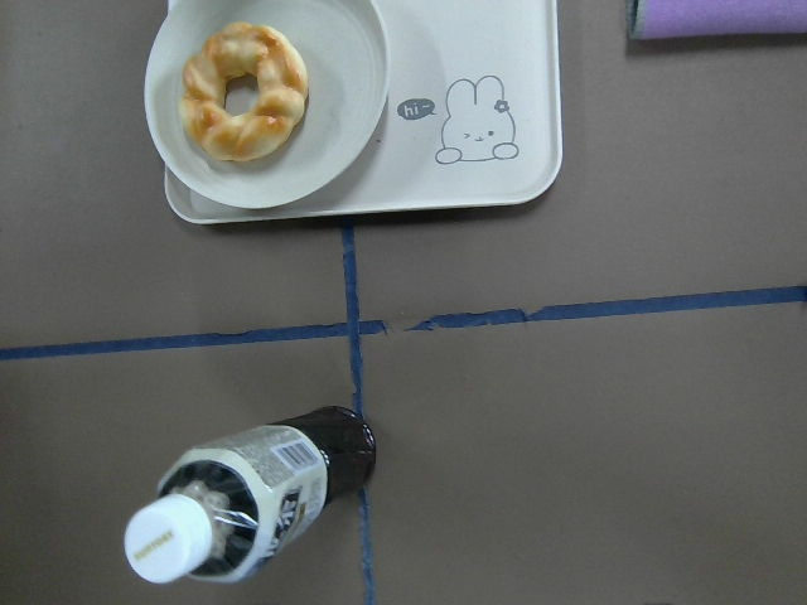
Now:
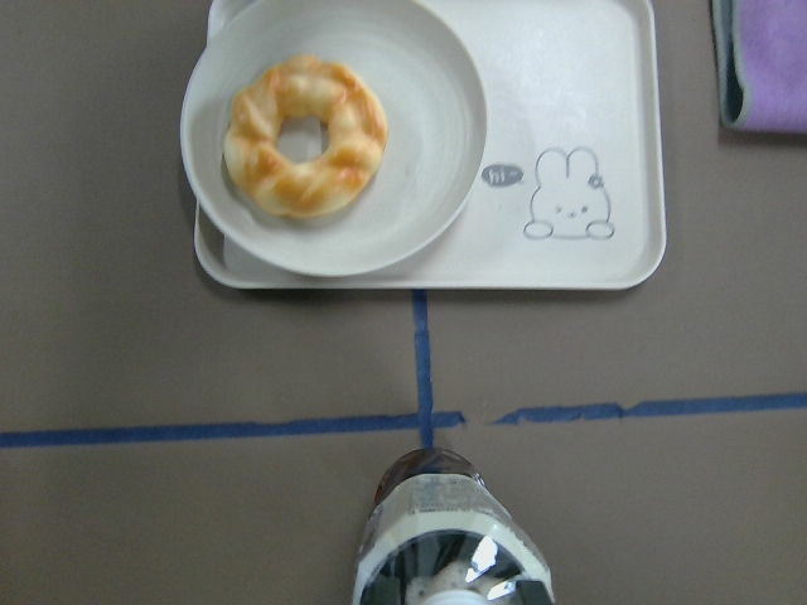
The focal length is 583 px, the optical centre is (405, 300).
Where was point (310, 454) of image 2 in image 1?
[262, 359]
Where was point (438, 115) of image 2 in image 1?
[357, 60]
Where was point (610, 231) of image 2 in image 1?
[515, 151]
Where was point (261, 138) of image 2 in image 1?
[206, 97]
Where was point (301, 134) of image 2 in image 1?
[244, 91]
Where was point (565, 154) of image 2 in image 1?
[473, 83]
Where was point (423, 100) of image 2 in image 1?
[344, 48]
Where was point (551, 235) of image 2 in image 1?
[460, 159]
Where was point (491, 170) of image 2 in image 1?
[405, 106]
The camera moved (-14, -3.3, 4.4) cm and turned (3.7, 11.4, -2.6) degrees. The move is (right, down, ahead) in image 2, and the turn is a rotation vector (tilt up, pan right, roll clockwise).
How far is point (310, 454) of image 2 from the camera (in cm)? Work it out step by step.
Match in image 1: (262, 359)
Lens distortion: small
With the camera's turn undone = (262, 359) rotated by (-3.7, -11.4, 2.6) degrees = (125, 393)
Parallax in x = 125 - 310 = -185 px
Pixels from centre = 125 - 405 = -280 px
Depth = (focal length × move right - pixels from centre × move ahead) / parallax = (583 × (-14) - (-280) × 4.4) / (-185) = (-8162 - (-1232)) / (-185) = -6930 / (-185) = 37.5 cm
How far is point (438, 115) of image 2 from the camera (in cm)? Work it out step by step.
Match in image 1: (357, 60)
Lens distortion: small
With the camera's turn undone = (357, 60) rotated by (-3.7, -11.4, 2.6) degrees = (250, 91)
Parallax in x = 250 - 438 = -188 px
Pixels from centre = 250 - 405 = -155 px
Depth = (focal length × move right - pixels from centre × move ahead) / parallax = (583 × (-14) - (-155) × 4.4) / (-188) = (-8162 - (-682)) / (-188) = -7480 / (-188) = 39.8 cm
